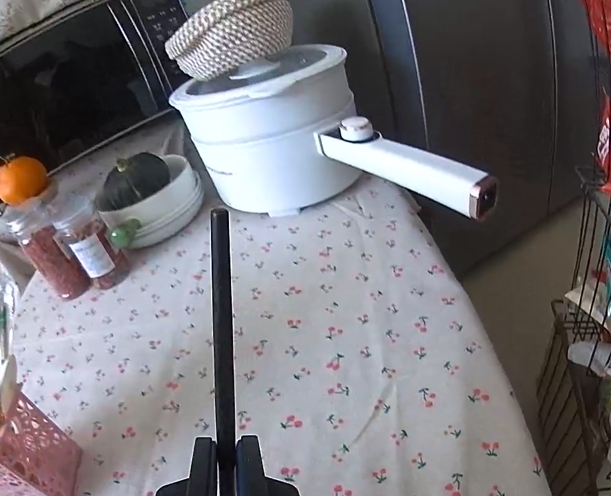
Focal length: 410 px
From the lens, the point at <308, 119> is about forty-six centimetres away.
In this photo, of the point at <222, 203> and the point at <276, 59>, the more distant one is the point at <222, 203>.
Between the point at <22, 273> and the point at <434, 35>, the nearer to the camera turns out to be the point at <434, 35>.
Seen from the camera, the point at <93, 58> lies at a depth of fifty-seven centimetres.
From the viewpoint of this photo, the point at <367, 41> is fifty-seven centimetres away.
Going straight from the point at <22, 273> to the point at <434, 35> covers seventy-nine centimetres.
